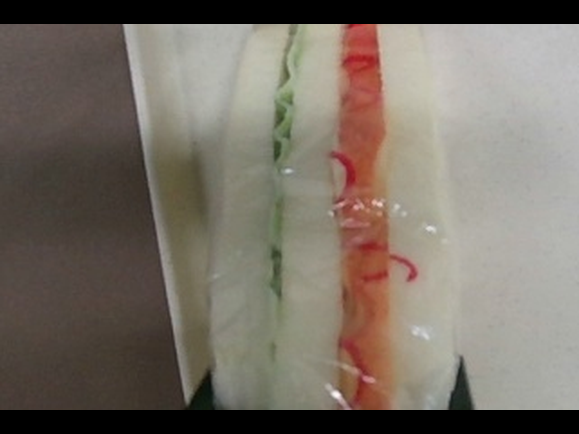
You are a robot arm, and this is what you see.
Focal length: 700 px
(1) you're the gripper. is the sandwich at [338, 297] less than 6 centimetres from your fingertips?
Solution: Yes
